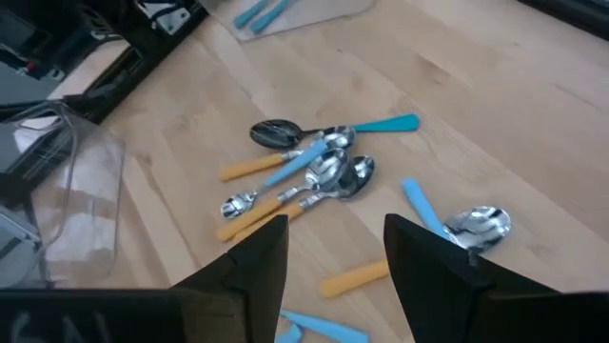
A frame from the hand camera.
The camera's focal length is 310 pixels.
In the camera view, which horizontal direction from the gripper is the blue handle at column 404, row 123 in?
right
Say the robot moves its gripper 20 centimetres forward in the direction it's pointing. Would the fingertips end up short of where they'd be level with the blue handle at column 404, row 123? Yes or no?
yes
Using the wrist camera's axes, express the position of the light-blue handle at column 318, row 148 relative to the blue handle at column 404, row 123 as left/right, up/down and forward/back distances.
9.7 centimetres left / 2.7 centimetres down / 1.5 centimetres forward
